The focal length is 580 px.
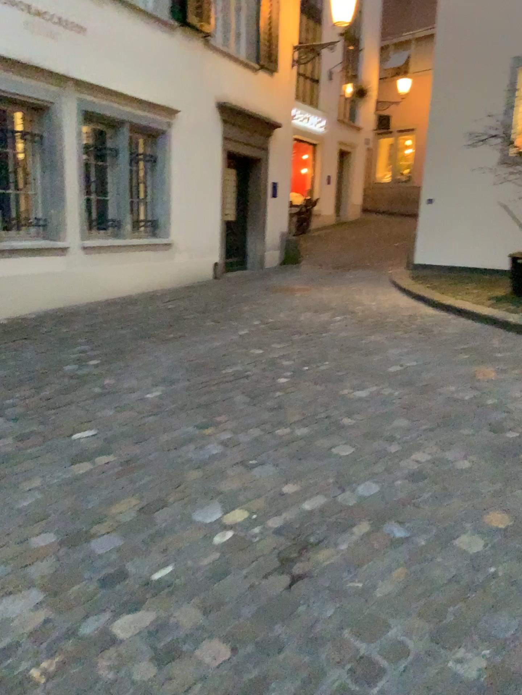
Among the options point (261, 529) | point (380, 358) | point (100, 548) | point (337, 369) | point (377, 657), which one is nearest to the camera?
point (377, 657)

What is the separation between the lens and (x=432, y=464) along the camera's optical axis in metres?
2.79

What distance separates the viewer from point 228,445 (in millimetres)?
2947

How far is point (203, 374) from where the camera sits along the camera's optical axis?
4094mm

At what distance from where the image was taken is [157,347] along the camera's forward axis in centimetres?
481

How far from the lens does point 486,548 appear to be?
2.12 metres

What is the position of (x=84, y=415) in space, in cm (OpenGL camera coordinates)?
(-101, -43, -330)

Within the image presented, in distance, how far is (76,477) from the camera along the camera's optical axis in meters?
2.56

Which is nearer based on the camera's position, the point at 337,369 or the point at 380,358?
the point at 337,369

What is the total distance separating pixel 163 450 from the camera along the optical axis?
2.86 meters

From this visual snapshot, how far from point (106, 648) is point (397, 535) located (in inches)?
44.1

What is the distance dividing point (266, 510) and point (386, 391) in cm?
172

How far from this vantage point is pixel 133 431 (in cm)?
308

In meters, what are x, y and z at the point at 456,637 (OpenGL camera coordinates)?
(0.58, -0.88, -1.69)

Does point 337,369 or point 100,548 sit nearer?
point 100,548

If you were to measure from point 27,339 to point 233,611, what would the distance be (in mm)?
3811

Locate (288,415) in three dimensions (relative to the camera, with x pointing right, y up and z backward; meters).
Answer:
(0.17, -0.44, -3.37)

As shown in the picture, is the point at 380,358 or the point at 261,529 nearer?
the point at 261,529

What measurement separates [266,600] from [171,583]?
318 mm

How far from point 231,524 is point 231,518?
4cm

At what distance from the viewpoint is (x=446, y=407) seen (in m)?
3.57

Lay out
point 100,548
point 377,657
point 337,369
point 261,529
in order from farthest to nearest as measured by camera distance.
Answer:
point 337,369 > point 261,529 > point 100,548 > point 377,657

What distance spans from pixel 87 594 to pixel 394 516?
47.3 inches
